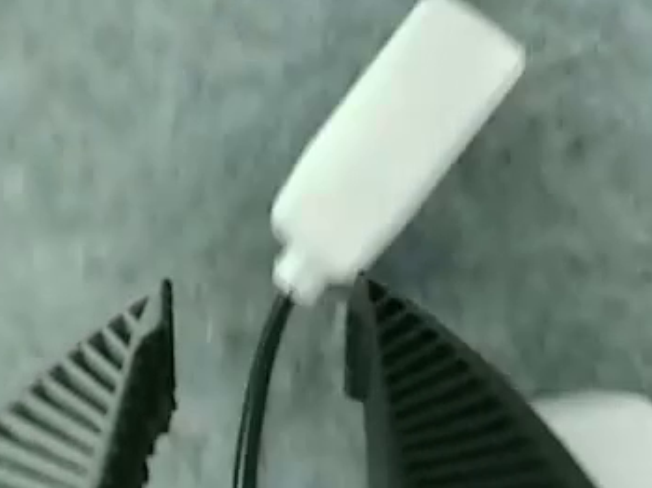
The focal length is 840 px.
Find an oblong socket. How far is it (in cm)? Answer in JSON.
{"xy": [401, 136], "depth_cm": 14.1}
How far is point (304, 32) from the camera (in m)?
0.176
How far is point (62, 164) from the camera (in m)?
0.171
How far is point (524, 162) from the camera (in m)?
0.172
